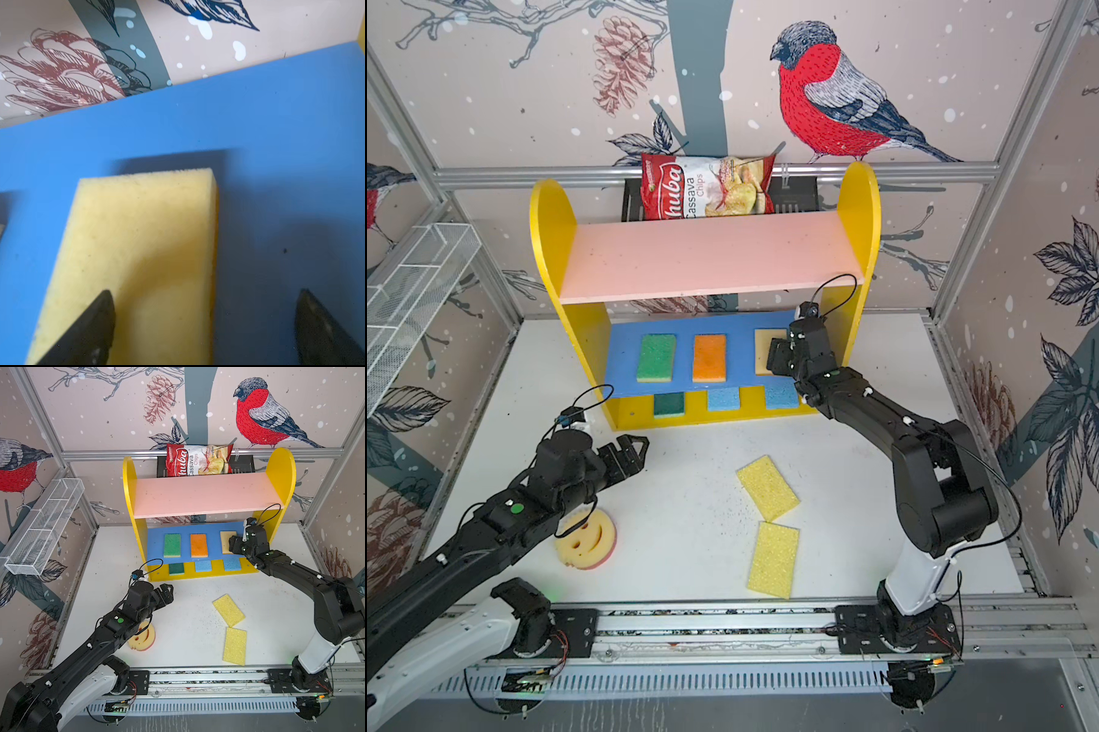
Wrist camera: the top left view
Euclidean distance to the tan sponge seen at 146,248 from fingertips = 3.0 cm.
